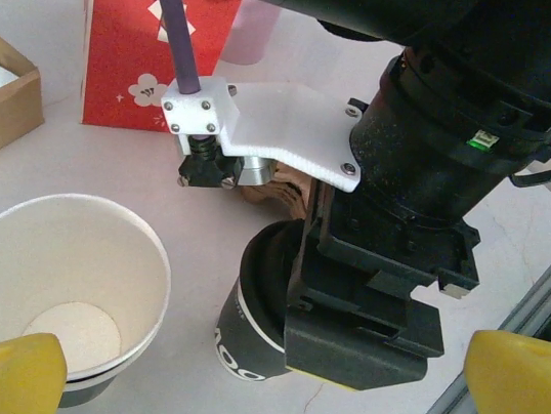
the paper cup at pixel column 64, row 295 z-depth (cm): 26.1
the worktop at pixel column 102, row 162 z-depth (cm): 36.2
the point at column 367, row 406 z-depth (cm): 33.1
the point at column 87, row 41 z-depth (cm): 31.1
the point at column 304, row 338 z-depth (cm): 15.2
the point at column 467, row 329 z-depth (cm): 42.3
